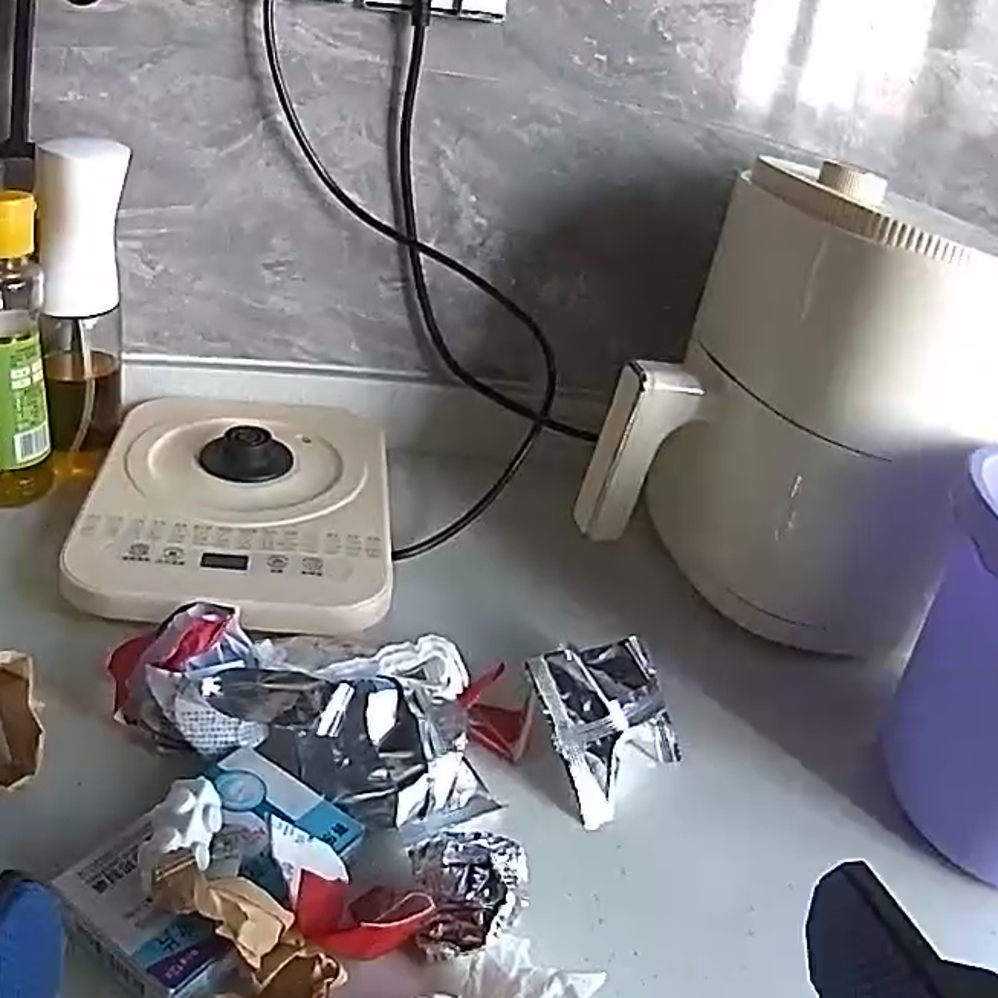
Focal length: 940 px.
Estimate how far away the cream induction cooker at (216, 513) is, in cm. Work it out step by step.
Physical size ≈ 17.0 cm
Edges: (84, 506), (388, 524)
Size in pixels = √((388 − 84)² + (524 − 506)²) = 305 px
Distance from the camera = focal length × physical size / size in pixels = 940 × 17.0 / 305 = 52.4 cm
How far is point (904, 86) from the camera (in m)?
0.538
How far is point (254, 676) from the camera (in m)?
0.367
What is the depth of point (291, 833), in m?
0.320
